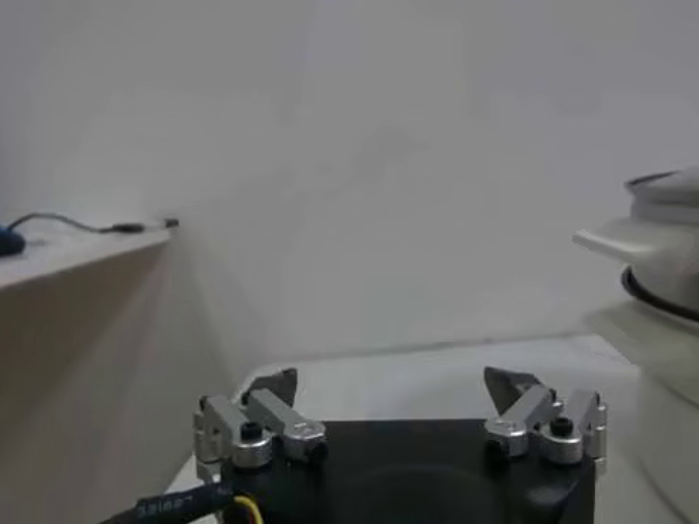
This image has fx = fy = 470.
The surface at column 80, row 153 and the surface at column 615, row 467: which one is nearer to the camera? The surface at column 615, row 467.
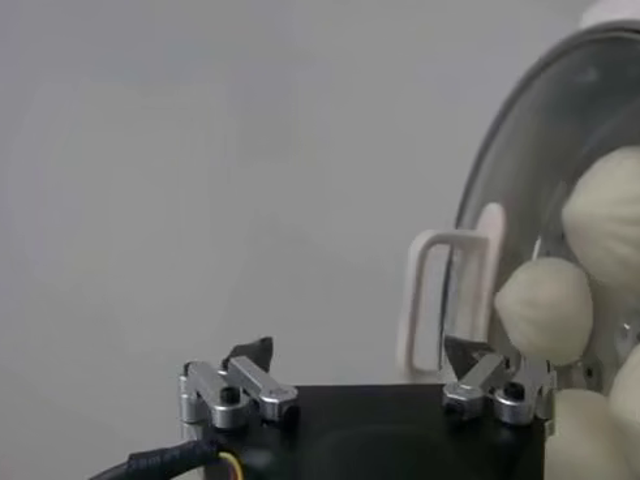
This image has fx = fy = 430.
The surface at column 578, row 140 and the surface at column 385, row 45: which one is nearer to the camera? The surface at column 578, row 140.
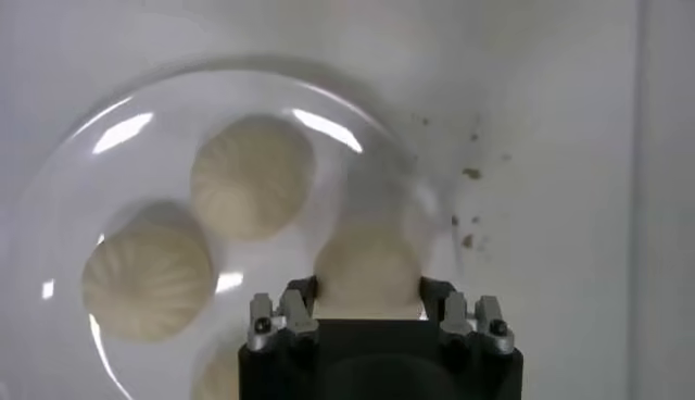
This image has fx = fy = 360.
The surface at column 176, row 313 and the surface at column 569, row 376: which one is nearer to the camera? The surface at column 176, row 313.
